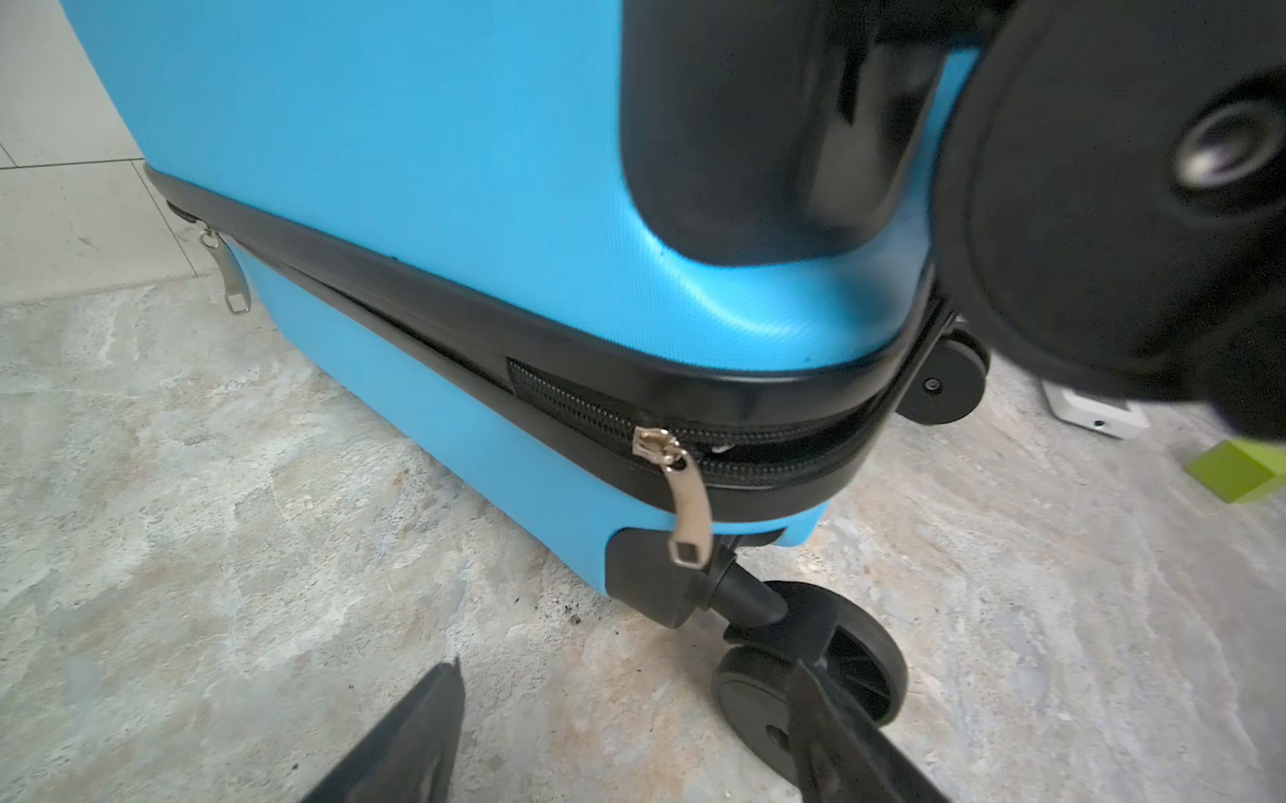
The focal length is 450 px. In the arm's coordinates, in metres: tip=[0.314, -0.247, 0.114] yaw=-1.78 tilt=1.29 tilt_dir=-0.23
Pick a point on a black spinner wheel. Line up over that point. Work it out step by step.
Black spinner wheel: at (864, 656)
Going straight down, the gripper lands at: (596, 800)
Gap right in the picture ≈ 0.091 m
Gap up in the picture ≈ 0.029 m
Picture right, in the arm's axes = (cos(yaw), sin(yaw)) = (cos(-1.78), sin(-1.78)) = (-0.208, -0.978)
Picture up, in the arm's axes = (-sin(yaw), cos(yaw)) = (0.978, -0.208)
Move = gap right × picture right + gap up × picture up = 0.091 × (-0.208, -0.978) + 0.029 × (0.978, -0.208) = (0.009, -0.095) m
Target = tip + move = (0.314, -0.247) + (0.009, -0.095) = (0.323, -0.342) m
Distance to move = √(0.009² + (-0.095)²) = 0.095 m
Lined up already (within 0.02 m)? 0.095 ≥ 0.02, so no
